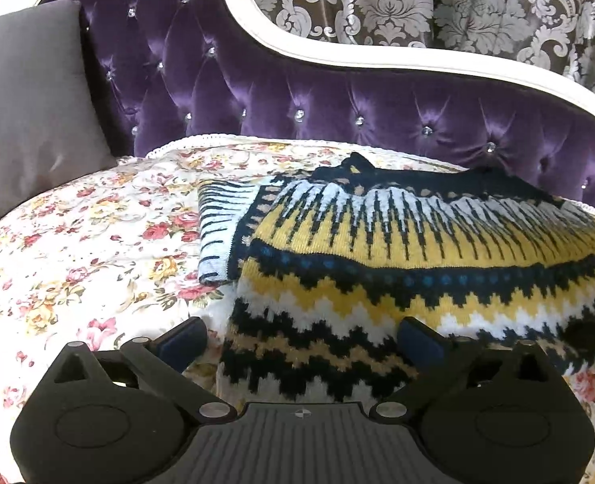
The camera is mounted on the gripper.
**Question:** What's the depth of the spot at pixel column 90, row 110 in this frame?
**Answer:** 333 millimetres

**Question:** How far off is the spot at pixel column 86, row 172 from whoever took this picture?
**Answer:** 346 millimetres

**Question:** Next, the distance between the spot at pixel column 137, row 48 and the spot at pixel column 342, row 268.
**Answer:** 516 millimetres

**Question:** what depth is the spot at pixel column 342, row 268 at
**Answer:** 151 millimetres

**Question:** What's the depth of the spot at pixel column 84, row 49 in this frame?
**Answer:** 338 millimetres

**Question:** How far off is the spot at pixel column 110, row 297 from whoever took this picture?
**Answer:** 155 millimetres

**Question:** Distance of the spot at pixel column 137, row 48 from the lens?
**Answer:** 383 millimetres

